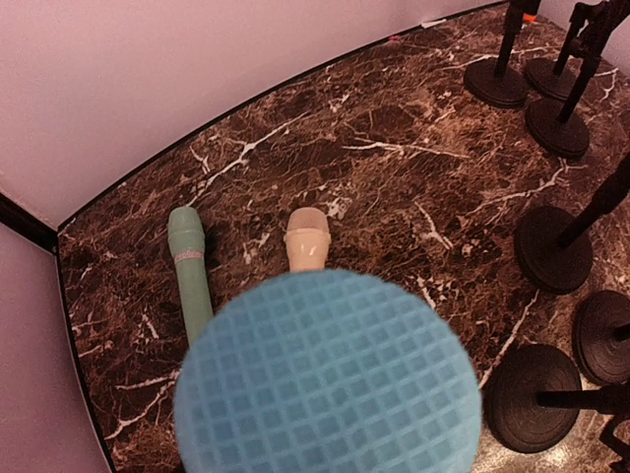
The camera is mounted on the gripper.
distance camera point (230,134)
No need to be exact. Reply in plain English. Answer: 48cm from the camera.
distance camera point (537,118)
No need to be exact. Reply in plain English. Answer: 39cm from the camera.
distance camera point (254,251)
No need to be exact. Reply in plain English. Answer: 39cm from the camera.
